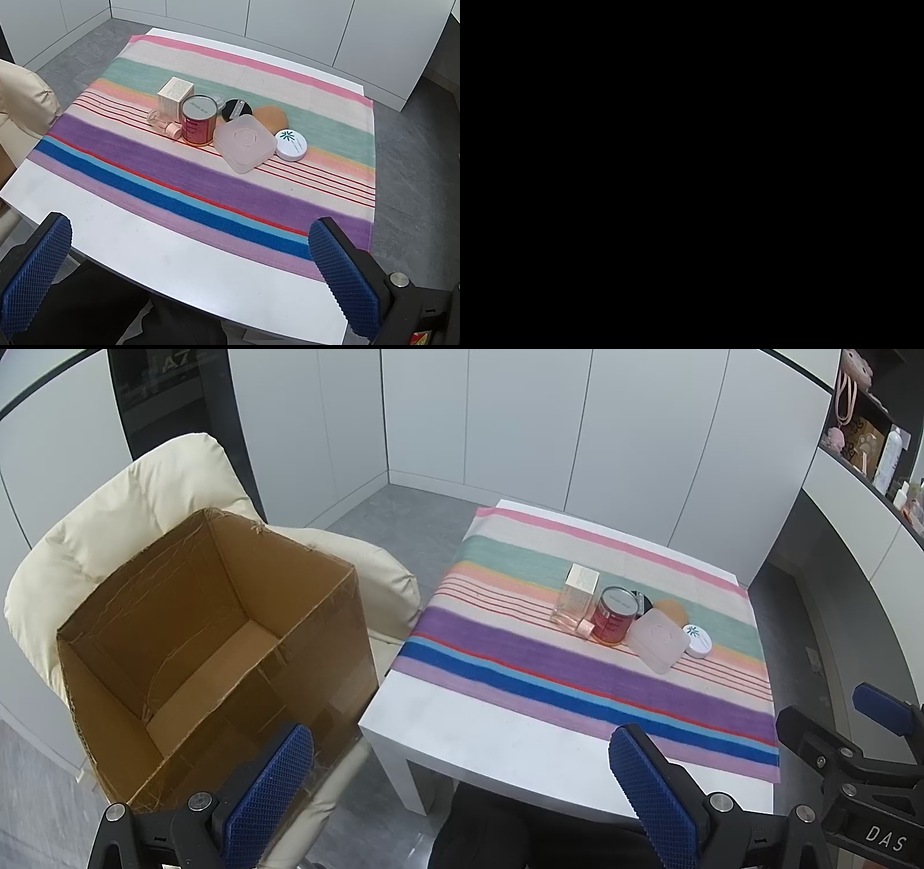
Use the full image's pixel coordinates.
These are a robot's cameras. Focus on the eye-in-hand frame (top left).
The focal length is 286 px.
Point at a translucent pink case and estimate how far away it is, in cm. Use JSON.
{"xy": [243, 143], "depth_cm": 42.7}
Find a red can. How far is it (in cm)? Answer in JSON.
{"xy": [198, 121], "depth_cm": 41.2}
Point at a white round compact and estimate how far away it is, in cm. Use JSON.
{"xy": [291, 146], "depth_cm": 43.3}
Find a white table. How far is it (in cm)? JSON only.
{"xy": [187, 269], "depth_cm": 32.6}
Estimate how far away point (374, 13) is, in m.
0.95
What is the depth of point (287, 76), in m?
0.58
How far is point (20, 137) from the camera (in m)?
0.52
